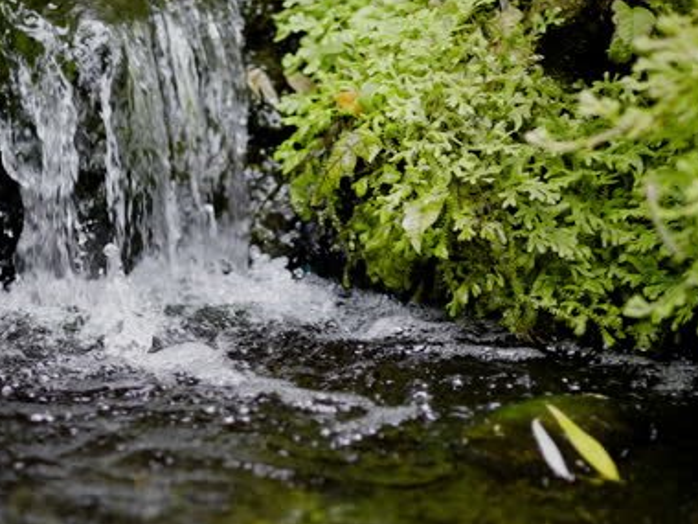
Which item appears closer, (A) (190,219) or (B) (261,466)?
(B) (261,466)

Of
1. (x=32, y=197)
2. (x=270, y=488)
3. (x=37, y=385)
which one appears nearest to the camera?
(x=270, y=488)

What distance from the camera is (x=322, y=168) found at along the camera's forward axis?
4.56 metres

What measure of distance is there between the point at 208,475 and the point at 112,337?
1296 millimetres

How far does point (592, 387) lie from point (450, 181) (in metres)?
0.97

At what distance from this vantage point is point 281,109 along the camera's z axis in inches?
186

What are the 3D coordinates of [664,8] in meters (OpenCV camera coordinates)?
(1.16, -0.94, 3.96)

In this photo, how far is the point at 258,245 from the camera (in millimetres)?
5097

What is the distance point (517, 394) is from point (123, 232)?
2101mm

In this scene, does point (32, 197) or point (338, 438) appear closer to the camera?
point (338, 438)

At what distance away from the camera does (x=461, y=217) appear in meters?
4.11

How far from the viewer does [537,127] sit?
4192mm

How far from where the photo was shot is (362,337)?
171 inches

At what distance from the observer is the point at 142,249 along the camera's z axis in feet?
16.1

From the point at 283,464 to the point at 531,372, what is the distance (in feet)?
4.15

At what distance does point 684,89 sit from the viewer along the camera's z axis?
3.14 meters

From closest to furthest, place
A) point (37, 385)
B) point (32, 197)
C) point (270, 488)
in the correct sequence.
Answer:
point (270, 488), point (37, 385), point (32, 197)

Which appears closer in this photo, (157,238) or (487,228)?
(487,228)

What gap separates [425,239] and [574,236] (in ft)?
1.95

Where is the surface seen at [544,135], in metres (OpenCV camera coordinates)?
(0.69, -0.45, 3.74)

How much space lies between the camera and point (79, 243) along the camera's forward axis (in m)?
4.74

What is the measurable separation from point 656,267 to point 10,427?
2.48m

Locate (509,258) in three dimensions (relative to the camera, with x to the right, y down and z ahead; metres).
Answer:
(0.65, -0.01, 4.26)
